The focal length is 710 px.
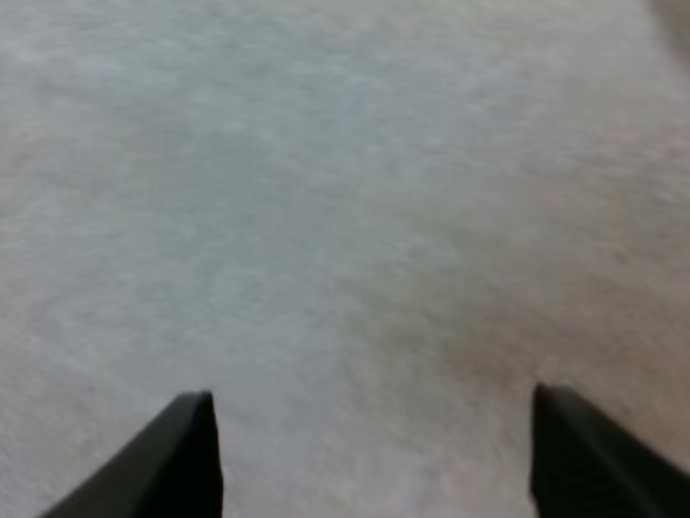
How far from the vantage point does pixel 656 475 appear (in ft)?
0.295

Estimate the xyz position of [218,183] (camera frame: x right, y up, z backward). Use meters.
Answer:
(-0.071, 0.042, -0.401)

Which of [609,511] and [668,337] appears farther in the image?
[668,337]

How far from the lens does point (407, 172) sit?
1.289 feet

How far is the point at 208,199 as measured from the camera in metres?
0.400

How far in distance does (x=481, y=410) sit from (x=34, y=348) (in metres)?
0.239

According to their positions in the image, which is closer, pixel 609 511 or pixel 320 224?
pixel 609 511

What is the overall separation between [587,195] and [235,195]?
190 millimetres

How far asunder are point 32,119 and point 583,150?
0.314 meters

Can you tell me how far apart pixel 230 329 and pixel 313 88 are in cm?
14.5

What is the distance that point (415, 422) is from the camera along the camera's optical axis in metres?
0.358

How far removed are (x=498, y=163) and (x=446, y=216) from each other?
0.041 metres

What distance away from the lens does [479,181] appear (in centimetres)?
38.8

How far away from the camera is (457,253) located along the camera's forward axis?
1.242 feet

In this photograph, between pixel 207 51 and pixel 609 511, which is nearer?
pixel 609 511

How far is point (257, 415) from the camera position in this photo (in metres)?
0.366

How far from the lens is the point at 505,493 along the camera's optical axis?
13.61 inches

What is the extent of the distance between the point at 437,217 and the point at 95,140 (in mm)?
201

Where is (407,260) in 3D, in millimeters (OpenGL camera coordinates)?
(33, -1, -380)

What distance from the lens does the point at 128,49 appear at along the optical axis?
429 millimetres

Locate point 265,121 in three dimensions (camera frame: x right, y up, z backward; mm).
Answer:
(-45, 78, -409)
